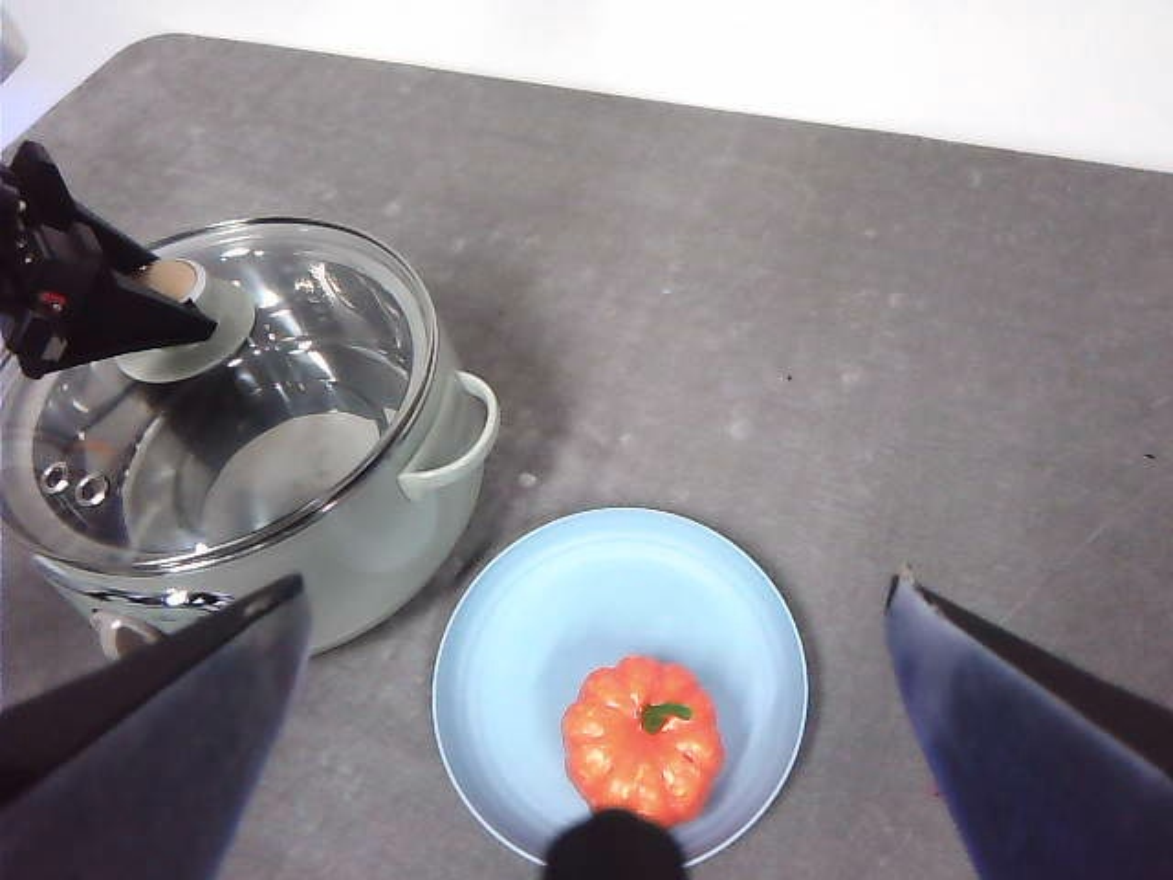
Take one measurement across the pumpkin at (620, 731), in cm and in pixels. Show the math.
Physical size ≈ 7.7 cm
Edge pixels: (565, 717), (723, 758)
Apparent size = sqrt((723 - 565)^2 + (758 - 717)^2) = 163 px
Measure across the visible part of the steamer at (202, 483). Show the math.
Physical size ≈ 22.5 cm
Edge pixels: (65, 593), (431, 302)
Apparent size = sqrt((431 - 65)^2 + (593 - 302)^2) = 468 px
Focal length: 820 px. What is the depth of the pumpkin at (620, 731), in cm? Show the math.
Distance from the camera = focal length * physical size / apparent size = 820 * 7.7 / 163 = 38.7 cm
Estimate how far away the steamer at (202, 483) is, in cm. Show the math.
Distance from the camera = focal length * physical size / apparent size = 820 * 22.5 / 468 = 39.4 cm
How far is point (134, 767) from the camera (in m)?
0.086
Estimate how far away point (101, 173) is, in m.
0.759
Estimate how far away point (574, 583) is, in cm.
49.0
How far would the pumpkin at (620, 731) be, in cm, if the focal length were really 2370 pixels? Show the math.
Distance from the camera = focal length * physical size / apparent size = 2370 * 7.7 / 163 = 112.0 cm
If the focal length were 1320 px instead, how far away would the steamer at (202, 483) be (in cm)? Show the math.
Distance from the camera = focal length * physical size / apparent size = 1320 * 22.5 / 468 = 63.5 cm
